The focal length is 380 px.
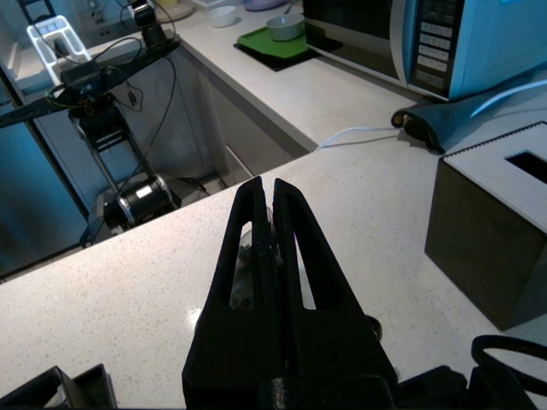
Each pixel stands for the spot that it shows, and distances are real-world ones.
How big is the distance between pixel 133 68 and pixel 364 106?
90.6 centimetres

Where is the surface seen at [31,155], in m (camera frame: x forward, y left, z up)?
(1.528, 1.018, 0.210)

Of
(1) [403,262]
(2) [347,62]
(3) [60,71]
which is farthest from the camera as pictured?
(3) [60,71]

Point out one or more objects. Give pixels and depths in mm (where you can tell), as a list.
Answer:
- black tissue box [516, 218]: 353 mm
- tea bag [244, 271]

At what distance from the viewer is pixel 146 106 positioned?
1619mm

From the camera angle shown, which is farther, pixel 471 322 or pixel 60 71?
pixel 60 71

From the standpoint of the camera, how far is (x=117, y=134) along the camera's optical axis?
1387 mm

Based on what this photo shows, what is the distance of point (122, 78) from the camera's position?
131.7cm

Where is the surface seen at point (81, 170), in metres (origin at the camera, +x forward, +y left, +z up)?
(1.699, 0.887, 0.158)

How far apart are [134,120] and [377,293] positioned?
1417 mm

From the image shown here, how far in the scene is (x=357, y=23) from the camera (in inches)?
32.53

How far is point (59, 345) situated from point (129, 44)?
122.7 cm

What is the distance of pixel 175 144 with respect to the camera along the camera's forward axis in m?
1.845

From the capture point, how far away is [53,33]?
1.308 meters

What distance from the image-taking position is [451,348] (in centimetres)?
42.5

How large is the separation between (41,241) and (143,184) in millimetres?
787

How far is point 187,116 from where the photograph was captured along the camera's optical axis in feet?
5.855

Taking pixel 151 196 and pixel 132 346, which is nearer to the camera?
pixel 132 346
